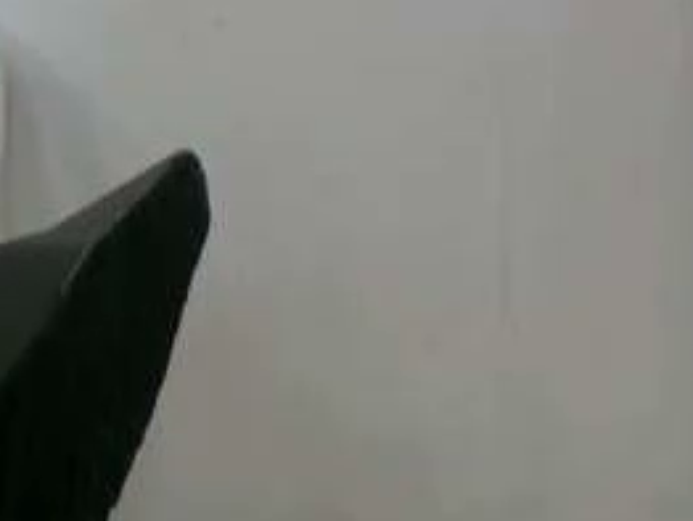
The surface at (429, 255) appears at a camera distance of 484 mm.
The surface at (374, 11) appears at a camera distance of 462 mm.
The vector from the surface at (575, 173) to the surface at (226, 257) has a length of 197 mm.
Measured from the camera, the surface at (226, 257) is 478 mm away.
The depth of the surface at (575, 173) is 481 mm.
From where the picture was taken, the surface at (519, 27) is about 467 mm away.
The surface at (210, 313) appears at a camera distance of 483 mm.
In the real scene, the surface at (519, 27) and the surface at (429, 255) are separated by 108 mm, point to point.
